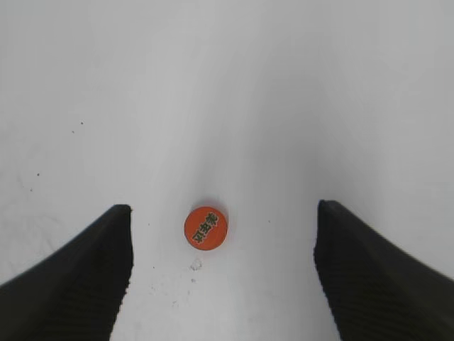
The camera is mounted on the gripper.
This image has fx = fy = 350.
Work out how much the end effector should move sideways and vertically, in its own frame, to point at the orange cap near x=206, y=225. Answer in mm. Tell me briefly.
Move the gripper 11 mm left and 60 mm down.
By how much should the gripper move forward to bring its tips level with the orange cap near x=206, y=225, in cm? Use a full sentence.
The orange cap near x=206, y=225 lies ahead of the gripper tips, along the gripper axis, by 8.8 cm.
